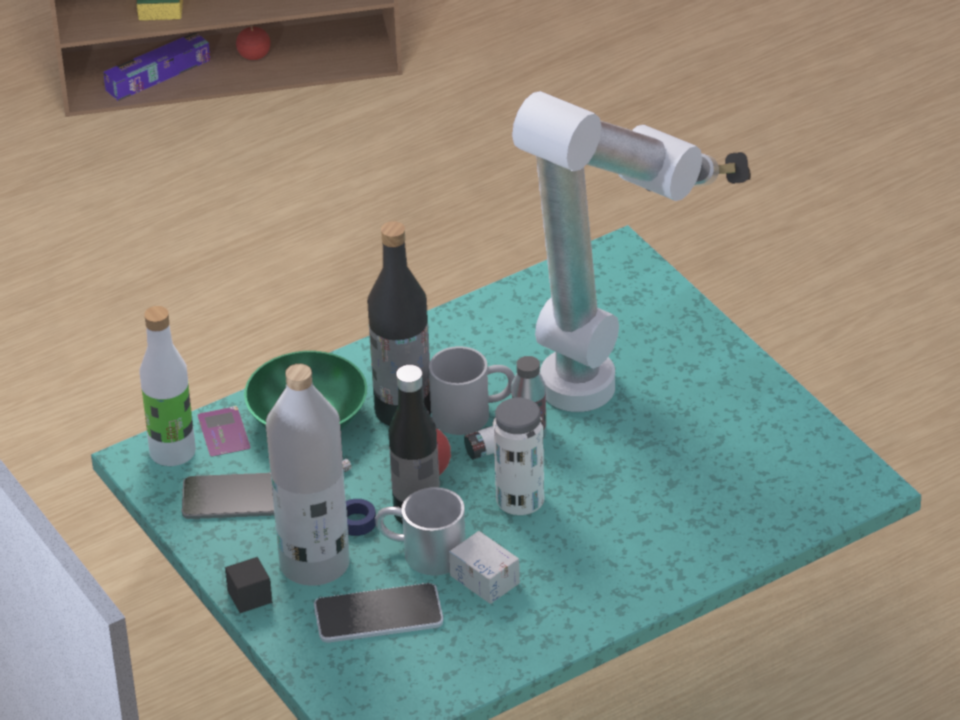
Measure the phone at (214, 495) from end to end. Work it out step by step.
Physical size ≈ 11.4 cm
Edge pixels: (182, 497), (272, 494)
Size in pixels = √((272 − 182)² + (497 − 494)²) = 90 px
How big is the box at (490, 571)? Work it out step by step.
Physical size ≈ 8.5 cm
Edge pixels: (456, 547), (512, 587)
Size in pixels = √((512 − 456)² + (587 − 547)²) = 69 px
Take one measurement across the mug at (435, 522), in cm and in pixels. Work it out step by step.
Physical size ≈ 9.3 cm
Edge pixels: (405, 550), (461, 500)
Size in pixels = √((461 − 405)² + (550 − 500)²) = 75 px
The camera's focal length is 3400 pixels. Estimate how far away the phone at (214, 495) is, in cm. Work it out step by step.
Distance = focal length × physical size ÷ size in pixels = 3400 × 11.4 ÷ 90 = 430.7 cm
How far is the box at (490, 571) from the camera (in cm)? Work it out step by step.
Distance = focal length × physical size ÷ size in pixels = 3400 × 8.5 ÷ 69 = 418.8 cm
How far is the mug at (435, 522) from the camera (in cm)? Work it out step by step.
Distance = focal length × physical size ÷ size in pixels = 3400 × 9.3 ÷ 75 = 421.6 cm
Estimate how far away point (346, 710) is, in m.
4.041
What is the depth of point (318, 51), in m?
6.077
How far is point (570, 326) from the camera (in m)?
4.352
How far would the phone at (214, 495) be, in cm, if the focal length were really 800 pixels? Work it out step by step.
Distance = focal length × physical size ÷ size in pixels = 800 × 11.4 ÷ 90 = 101.3 cm
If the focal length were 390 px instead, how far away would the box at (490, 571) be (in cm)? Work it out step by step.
Distance = focal length × physical size ÷ size in pixels = 390 × 8.5 ÷ 69 = 48.0 cm
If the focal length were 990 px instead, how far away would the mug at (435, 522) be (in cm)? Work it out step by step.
Distance = focal length × physical size ÷ size in pixels = 990 × 9.3 ÷ 75 = 122.8 cm
